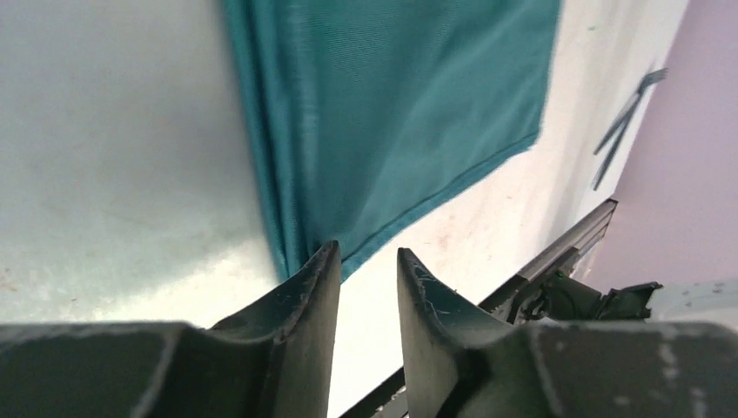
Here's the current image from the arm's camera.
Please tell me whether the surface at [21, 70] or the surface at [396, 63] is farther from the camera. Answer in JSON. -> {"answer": "surface at [396, 63]"}
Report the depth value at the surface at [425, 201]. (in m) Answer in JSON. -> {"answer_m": 0.224}
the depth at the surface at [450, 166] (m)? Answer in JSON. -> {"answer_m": 0.231}
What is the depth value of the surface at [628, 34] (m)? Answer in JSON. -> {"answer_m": 0.393}
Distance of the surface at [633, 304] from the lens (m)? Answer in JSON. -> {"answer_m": 0.431}
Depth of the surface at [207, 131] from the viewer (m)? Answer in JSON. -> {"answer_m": 0.121}
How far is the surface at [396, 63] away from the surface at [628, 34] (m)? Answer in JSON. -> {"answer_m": 0.369}
